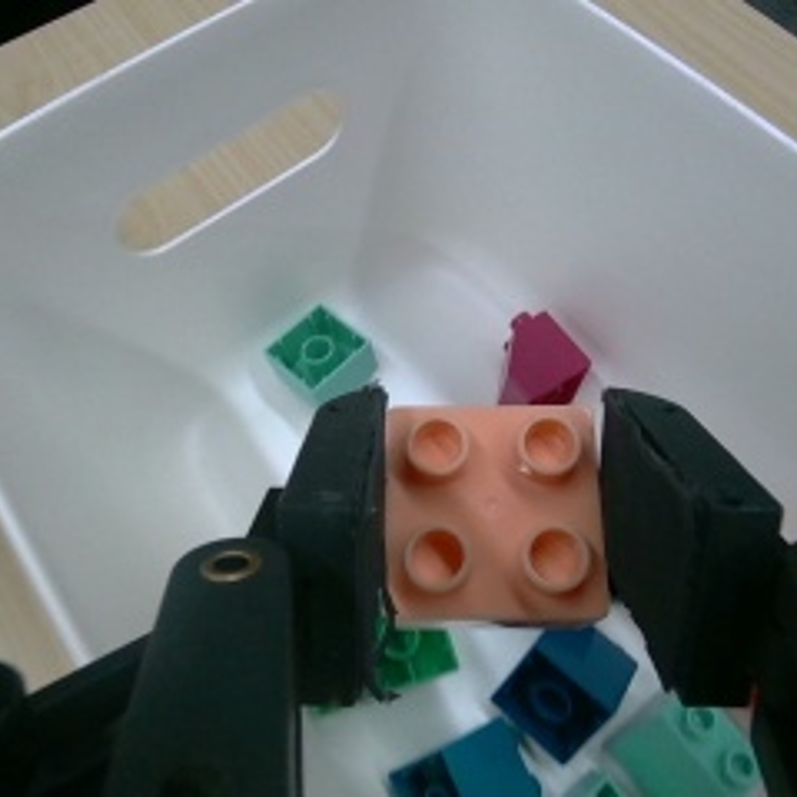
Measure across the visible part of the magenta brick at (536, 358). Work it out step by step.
Physical size ≈ 3.1 cm
Opposite edges: (506, 358), (589, 358)
Size in pixels = 589 − 506 = 83 px
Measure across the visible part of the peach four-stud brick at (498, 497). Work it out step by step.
Physical size ≈ 3.1 cm
Opposite edges: (498, 406), (498, 622)
Size in pixels = 622 − 406 = 216 px
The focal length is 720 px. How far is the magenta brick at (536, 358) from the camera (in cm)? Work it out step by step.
Depth = focal length × physical size ÷ size in pixels = 720 × 3.1 ÷ 83 = 26.9 cm
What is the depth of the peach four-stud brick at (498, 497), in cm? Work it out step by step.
Depth = focal length × physical size ÷ size in pixels = 720 × 3.1 ÷ 216 = 10.3 cm
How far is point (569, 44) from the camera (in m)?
0.20
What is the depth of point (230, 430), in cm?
29.4
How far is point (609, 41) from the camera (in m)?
0.19
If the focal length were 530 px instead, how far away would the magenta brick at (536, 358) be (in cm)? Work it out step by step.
Depth = focal length × physical size ÷ size in pixels = 530 × 3.1 ÷ 83 = 19.8 cm
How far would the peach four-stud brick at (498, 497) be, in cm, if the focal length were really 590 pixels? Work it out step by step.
Depth = focal length × physical size ÷ size in pixels = 590 × 3.1 ÷ 216 = 8.5 cm
